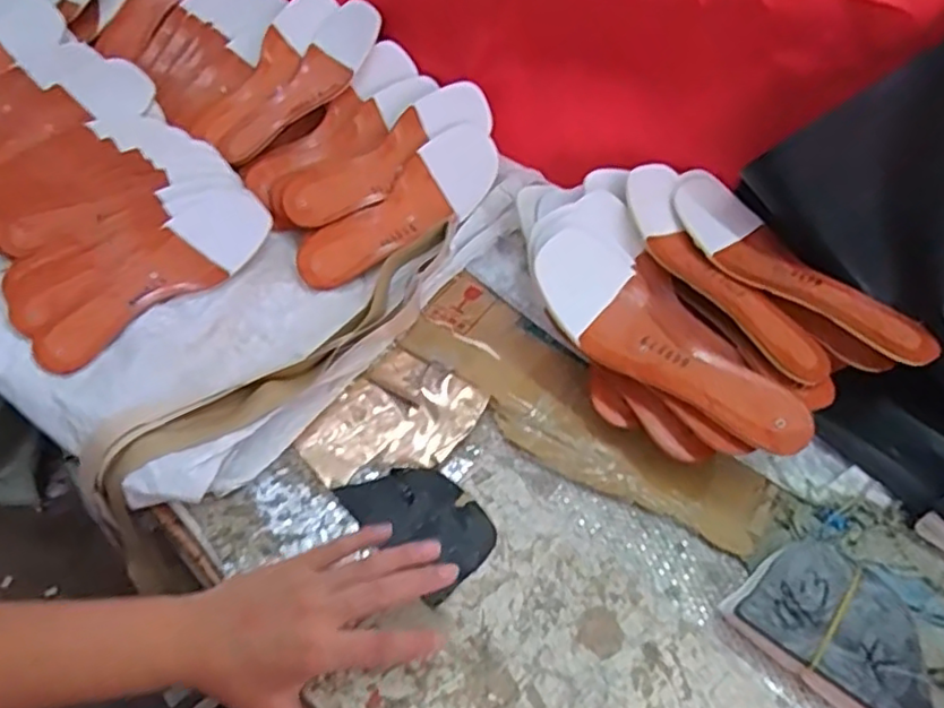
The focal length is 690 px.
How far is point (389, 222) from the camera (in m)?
0.667
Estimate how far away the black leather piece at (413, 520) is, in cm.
51.6
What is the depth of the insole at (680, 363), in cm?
53.1
